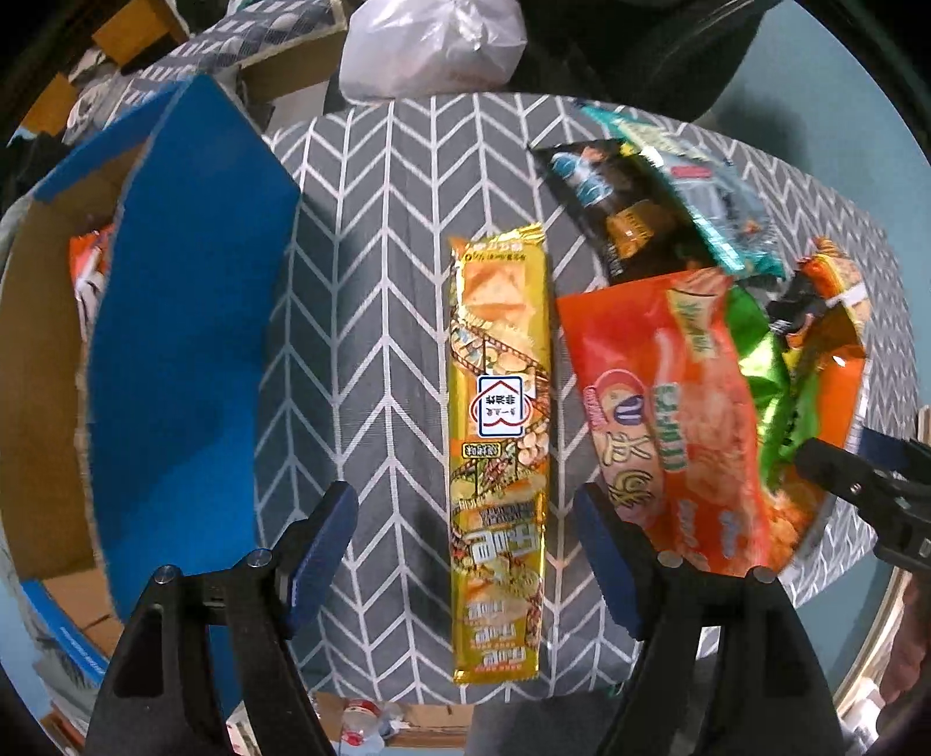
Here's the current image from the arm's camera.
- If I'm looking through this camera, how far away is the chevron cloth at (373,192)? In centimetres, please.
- approximately 16.8 centimetres
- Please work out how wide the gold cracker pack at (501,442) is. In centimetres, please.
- approximately 3.8 centimetres
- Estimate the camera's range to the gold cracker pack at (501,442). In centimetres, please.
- approximately 13.3 centimetres
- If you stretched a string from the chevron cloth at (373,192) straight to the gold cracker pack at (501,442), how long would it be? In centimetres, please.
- approximately 14.6 centimetres
